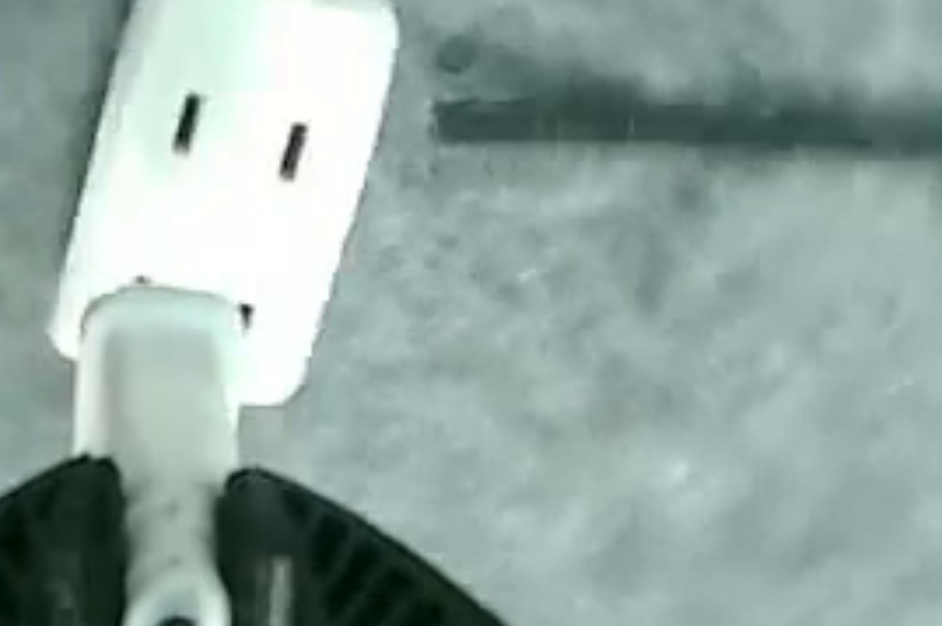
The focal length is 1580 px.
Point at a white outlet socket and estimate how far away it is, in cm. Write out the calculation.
Location: (225, 120)
Endpoints: (104, 103), (365, 174)
Size in pixels = √((365 - 104)² + (174 - 103)²) = 270 px
Physical size ≈ 3.0 cm
Distance from the camera = focal length · physical size / size in pixels = 1580 · 3.0 / 270 = 17.6 cm
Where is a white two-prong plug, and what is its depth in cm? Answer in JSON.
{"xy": [166, 386], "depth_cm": 14.5}
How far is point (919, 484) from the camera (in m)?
0.21
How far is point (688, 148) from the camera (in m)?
0.19
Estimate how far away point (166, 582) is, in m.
0.12
